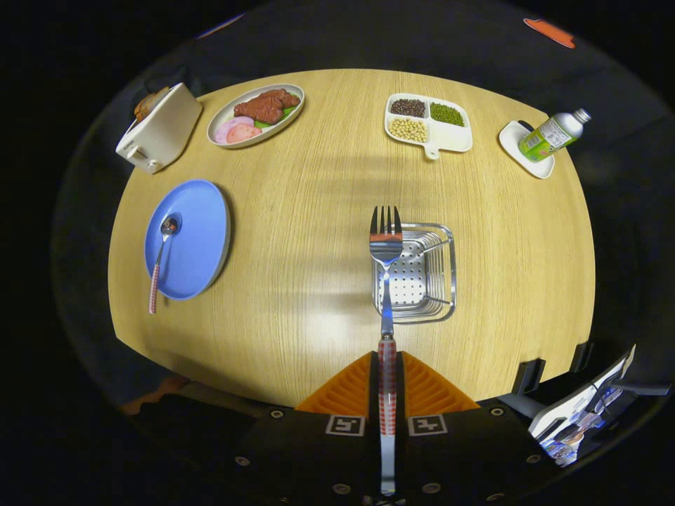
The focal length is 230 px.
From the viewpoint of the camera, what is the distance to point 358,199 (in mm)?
303

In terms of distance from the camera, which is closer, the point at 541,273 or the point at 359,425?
the point at 359,425

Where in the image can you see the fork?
(386,242)

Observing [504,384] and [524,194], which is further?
[524,194]

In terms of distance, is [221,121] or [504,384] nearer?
[504,384]

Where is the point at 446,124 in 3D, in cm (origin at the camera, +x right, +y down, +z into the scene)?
(16.6, -25.4, 30.0)

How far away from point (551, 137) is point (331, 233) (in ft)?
1.322

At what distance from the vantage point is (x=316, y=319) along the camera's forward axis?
28.7 cm

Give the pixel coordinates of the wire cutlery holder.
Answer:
(424,270)

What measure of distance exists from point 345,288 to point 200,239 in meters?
0.241

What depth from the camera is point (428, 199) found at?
0.958 ft

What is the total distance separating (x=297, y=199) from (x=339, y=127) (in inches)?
6.29

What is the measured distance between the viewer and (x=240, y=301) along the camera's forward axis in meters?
0.303

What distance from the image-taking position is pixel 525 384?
0.214 m

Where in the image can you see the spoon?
(170, 225)

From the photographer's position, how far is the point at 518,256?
0.865ft

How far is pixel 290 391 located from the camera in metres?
0.278

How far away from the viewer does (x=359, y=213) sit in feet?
0.984

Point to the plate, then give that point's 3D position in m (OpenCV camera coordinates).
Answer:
(202,239), at (-0.213, -0.026, 0.316)

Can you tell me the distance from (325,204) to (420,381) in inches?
10.56

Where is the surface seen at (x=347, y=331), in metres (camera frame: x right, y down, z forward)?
(0.010, 0.114, 0.280)
